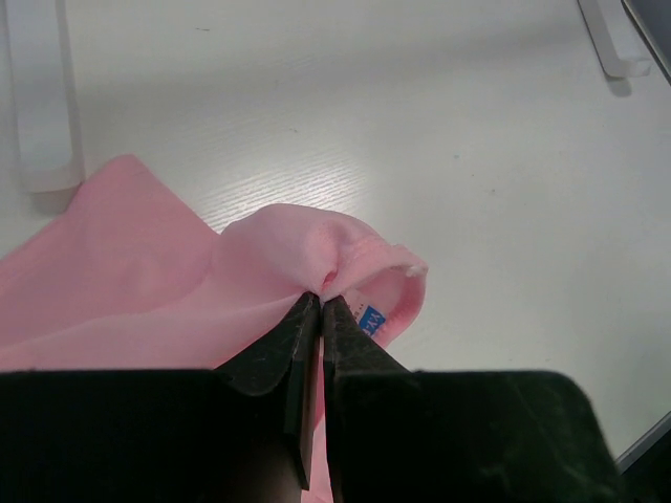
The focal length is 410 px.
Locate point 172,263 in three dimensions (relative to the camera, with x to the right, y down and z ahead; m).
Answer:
(-0.107, 0.004, 0.264)

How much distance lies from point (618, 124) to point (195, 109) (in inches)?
16.16

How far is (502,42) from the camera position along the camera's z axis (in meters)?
0.400

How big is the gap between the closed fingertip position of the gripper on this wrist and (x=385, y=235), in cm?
17.7

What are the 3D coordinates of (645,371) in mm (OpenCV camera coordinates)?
(267, 99, 353)

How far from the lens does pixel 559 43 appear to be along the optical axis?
0.422 metres

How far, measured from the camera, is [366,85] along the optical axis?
34.6 cm

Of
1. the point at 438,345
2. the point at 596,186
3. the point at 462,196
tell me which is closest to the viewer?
the point at 438,345

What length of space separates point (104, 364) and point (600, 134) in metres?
0.472

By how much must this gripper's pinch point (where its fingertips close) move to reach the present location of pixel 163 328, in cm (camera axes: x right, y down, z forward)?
(-9.9, 2.6, 9.6)

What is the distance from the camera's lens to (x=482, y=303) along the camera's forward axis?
0.326 metres

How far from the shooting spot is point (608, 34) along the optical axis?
1.369 ft

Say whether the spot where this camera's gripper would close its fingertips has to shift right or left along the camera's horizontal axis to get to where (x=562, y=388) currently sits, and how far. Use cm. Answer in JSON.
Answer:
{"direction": "right", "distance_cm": 2.4}

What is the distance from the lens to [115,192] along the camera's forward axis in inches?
10.63

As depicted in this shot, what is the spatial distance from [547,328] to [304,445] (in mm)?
303

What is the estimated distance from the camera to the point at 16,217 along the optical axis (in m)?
0.253

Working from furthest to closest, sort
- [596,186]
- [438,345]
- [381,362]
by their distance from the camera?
[596,186] → [438,345] → [381,362]

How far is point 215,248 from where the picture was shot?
0.896 ft

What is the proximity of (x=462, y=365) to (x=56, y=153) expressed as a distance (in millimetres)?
311

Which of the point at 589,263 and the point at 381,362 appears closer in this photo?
the point at 381,362

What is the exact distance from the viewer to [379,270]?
0.153 meters

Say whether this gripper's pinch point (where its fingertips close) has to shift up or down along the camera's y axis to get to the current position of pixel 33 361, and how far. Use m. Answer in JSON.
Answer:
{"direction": "down", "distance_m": 0.043}

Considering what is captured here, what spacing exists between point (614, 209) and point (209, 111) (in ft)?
1.233

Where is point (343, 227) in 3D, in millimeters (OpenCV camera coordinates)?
(2, -11, 159)

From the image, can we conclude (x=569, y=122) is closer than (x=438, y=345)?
No

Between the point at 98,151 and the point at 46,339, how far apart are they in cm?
12.6
